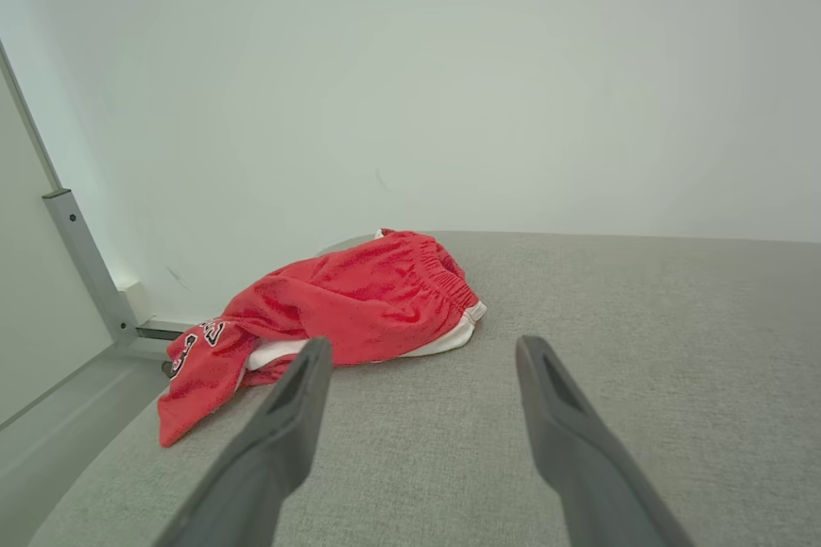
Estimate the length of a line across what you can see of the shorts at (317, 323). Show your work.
Actual size ≈ 20.9 cm
Edges: (172, 373), (464, 274)
Size in pixels = √((464 − 172)² + (373 − 274)²) = 308 px
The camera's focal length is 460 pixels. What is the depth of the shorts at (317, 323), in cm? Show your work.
Distance = focal length × actual size ÷ size in pixels = 460 × 20.9 ÷ 308 = 31.2 cm
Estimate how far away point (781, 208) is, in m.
0.59
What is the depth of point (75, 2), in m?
0.68
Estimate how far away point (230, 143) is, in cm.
73.5
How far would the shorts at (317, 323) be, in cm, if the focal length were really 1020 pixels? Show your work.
Distance = focal length × actual size ÷ size in pixels = 1020 × 20.9 ÷ 308 = 69.2 cm
